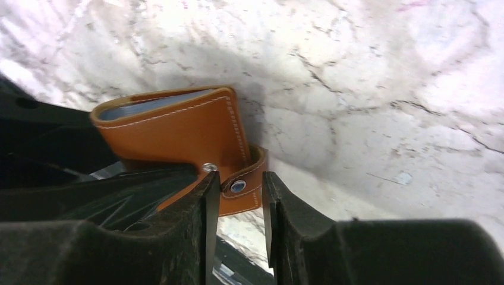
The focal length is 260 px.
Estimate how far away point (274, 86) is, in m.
0.139
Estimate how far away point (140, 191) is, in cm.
13.8
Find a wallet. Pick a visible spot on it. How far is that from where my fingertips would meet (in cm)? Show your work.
Where the fingertips would meet: at (242, 176), depth: about 14.9 cm
Wallet: at (177, 126), depth: about 13.1 cm
Ahead = object depth - fingertip depth = 13.1 - 14.9 = -1.8 cm
Right of the fingertips: about -3.2 cm
Down from the fingertips: about -2.7 cm
Straight-line distance = sqrt(ahead^2 + right^2 + down^2) = sqrt((-1.8)^2 + (-3.2)^2 + (-2.7)^2) = 4.6 cm
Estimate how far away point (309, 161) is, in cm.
15.2
